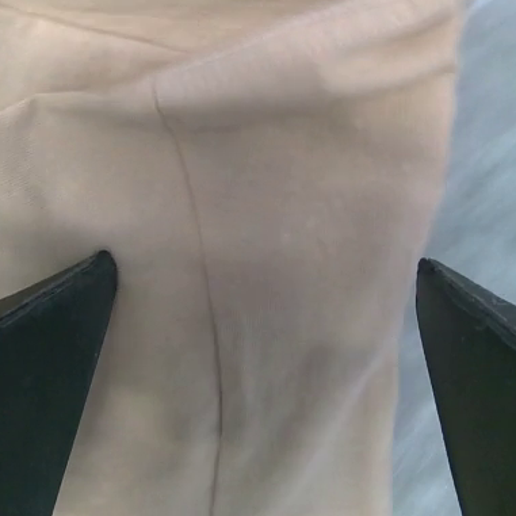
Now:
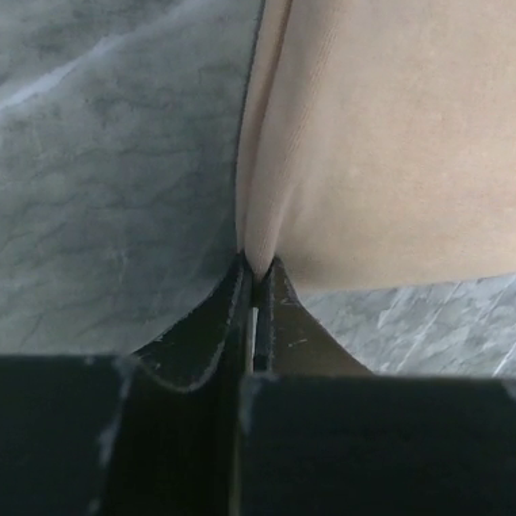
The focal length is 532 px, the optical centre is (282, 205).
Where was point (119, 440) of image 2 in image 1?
on the gripper
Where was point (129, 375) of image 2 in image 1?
on the gripper
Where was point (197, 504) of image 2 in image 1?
on the gripper
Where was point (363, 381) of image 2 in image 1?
on the gripper
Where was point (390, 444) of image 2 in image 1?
on the gripper
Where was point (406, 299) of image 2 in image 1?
out of view
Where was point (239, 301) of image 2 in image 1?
on the gripper
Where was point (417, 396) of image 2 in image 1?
on the gripper
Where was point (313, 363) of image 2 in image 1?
on the gripper
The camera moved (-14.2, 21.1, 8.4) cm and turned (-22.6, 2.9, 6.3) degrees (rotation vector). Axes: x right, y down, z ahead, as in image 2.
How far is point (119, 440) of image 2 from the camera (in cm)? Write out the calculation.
Same point in image 1: it moves with the camera, so can't triangulate
Depth ≈ 3.6 cm
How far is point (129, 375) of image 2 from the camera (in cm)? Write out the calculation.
Same point in image 1: it moves with the camera, so can't triangulate
Depth ≈ 3.8 cm
